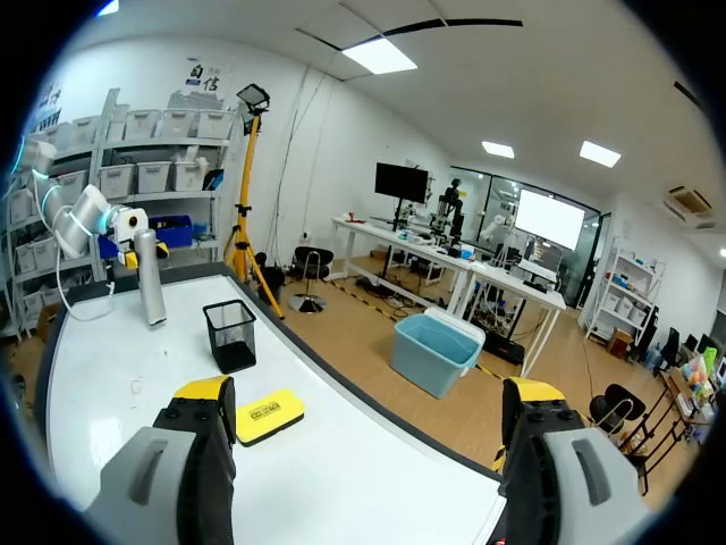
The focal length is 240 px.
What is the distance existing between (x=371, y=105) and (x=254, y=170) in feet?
6.788

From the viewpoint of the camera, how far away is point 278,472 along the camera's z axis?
0.671ft

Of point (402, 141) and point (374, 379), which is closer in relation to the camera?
point (374, 379)

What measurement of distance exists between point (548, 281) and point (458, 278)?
2.564 ft

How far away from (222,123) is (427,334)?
7.343ft

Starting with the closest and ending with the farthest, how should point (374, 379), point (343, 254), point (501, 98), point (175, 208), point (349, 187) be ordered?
point (374, 379) < point (175, 208) < point (501, 98) < point (349, 187) < point (343, 254)

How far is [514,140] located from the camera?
117.94 inches

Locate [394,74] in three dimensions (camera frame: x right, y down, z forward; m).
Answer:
(0.304, -2.458, 2.104)

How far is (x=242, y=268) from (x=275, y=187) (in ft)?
3.619

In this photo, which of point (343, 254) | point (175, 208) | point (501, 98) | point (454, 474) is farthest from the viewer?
point (343, 254)

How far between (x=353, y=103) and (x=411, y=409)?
3.537m

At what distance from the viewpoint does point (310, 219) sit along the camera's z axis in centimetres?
297.7

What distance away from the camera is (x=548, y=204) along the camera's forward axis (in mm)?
1506

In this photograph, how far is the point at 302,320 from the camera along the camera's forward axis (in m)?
1.949

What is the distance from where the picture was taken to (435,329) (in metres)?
1.658

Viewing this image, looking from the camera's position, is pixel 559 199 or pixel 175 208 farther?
pixel 559 199

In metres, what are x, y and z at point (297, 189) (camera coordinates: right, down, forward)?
(-0.861, -1.073, 2.665)

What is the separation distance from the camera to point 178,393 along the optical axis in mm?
63

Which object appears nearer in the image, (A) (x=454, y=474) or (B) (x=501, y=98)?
(A) (x=454, y=474)

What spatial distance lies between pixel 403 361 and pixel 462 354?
1.433 ft

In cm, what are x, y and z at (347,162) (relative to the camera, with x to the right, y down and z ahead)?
(-30.0, -161.5, 308.5)

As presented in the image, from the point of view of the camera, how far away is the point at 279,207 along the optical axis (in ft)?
8.409

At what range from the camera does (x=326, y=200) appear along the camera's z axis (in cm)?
305.8
